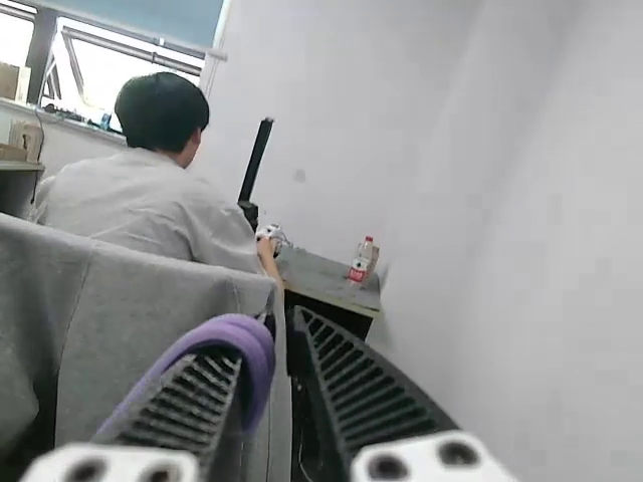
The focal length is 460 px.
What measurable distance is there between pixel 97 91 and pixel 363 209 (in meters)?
1.563

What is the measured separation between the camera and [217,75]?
7.622 feet

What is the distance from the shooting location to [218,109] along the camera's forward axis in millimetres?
2339

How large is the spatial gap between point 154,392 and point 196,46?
2.556m

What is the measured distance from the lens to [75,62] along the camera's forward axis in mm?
2452

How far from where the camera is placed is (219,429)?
0.279 feet

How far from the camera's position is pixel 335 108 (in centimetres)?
224.0

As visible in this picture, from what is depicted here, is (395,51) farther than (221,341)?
Yes

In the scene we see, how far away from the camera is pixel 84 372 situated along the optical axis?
604 millimetres

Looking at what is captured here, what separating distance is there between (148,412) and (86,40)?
2848 millimetres

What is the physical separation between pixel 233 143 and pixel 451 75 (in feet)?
3.623

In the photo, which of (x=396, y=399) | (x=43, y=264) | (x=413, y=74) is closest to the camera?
(x=396, y=399)

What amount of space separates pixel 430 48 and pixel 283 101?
2.427ft

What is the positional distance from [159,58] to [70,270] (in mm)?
2123

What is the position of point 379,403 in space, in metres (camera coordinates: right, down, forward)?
(0.013, 0.033, 0.092)

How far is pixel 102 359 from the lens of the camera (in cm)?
61.2

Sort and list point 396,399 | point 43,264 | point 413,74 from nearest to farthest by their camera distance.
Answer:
1. point 396,399
2. point 43,264
3. point 413,74

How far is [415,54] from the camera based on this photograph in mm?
2158

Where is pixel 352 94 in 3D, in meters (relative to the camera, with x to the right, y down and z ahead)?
(0.176, -0.691, 2.222)

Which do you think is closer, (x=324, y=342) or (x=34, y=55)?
(x=324, y=342)

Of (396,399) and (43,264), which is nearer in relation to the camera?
(396,399)

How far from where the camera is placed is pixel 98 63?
8.052 feet

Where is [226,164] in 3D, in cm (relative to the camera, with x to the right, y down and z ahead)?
(-45.8, -37.2, 233.7)
